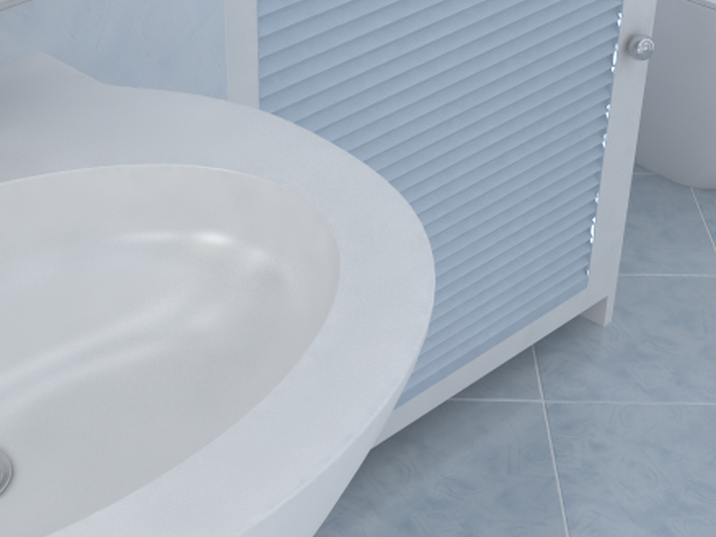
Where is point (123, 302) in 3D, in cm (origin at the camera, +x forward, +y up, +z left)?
(104, -2, 17)

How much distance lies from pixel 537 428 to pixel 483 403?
0.29ft

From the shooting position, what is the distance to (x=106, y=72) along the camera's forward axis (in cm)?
122

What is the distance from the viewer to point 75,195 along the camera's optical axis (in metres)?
1.02

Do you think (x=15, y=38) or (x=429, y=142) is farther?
(x=429, y=142)

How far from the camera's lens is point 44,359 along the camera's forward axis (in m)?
1.01

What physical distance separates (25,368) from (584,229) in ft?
4.14

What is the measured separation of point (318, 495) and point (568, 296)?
1.46m

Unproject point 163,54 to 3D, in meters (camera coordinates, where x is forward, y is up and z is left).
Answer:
(1.26, 0.19, 0.17)

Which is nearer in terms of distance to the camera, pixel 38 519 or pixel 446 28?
pixel 38 519

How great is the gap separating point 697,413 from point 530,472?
28 cm

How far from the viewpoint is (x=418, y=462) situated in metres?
2.02

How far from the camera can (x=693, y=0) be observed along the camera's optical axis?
2.42 metres

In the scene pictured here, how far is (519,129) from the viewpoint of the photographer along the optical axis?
1.90m

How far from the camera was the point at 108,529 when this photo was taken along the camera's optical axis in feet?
2.34

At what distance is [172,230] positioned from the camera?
104 centimetres

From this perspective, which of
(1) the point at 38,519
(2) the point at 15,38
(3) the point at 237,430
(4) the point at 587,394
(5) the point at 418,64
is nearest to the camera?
(3) the point at 237,430

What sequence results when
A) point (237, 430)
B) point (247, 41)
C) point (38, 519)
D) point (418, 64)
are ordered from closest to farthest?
point (237, 430), point (38, 519), point (247, 41), point (418, 64)

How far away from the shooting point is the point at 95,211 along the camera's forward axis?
3.38 feet

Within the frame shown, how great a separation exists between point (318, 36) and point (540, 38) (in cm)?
41

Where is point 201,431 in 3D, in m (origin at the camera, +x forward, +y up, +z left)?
(0.96, -0.11, 0.10)

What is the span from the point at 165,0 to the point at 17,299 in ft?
1.11

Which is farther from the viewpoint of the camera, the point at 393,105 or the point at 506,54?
the point at 506,54
